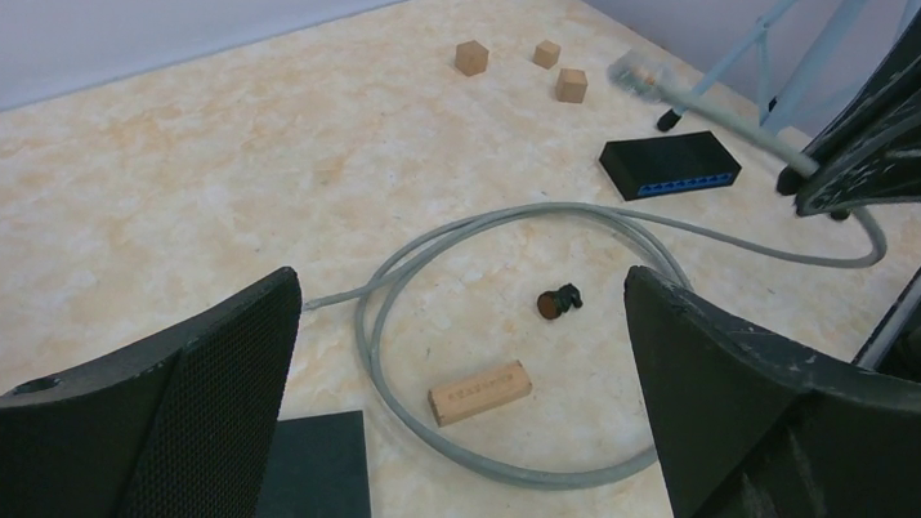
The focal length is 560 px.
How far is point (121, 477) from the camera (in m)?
0.070
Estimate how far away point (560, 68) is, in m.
0.701
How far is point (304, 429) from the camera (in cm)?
36.7
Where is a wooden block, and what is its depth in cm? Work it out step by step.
Pixel: (483, 392)
Opposite edges: (432, 409), (526, 375)
Apparent size = sqrt((526 - 432)^2 + (409 - 375)^2) = 100 px
Physical size ≈ 7.6 cm
Depth = focal length * physical size / apparent size = 560 * 7.6 / 100 = 42.6 cm
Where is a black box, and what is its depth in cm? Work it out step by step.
Pixel: (669, 164)
Opposite edges: (607, 172), (734, 159)
Apparent size = sqrt((734 - 607)^2 + (172 - 159)^2) = 128 px
Physical size ≈ 14.9 cm
Depth = focal length * physical size / apparent size = 560 * 14.9 / 128 = 65.2 cm
